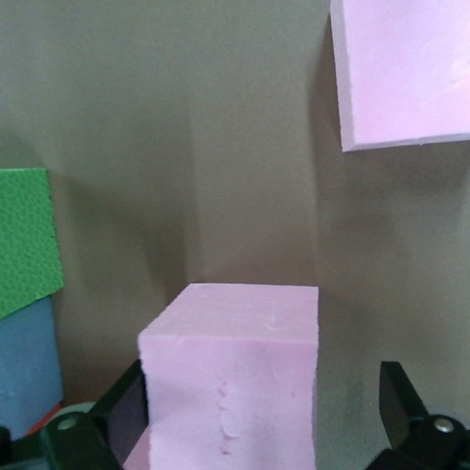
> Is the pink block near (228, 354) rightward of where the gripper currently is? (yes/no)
No
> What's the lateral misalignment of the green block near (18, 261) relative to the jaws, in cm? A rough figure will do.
11 cm left
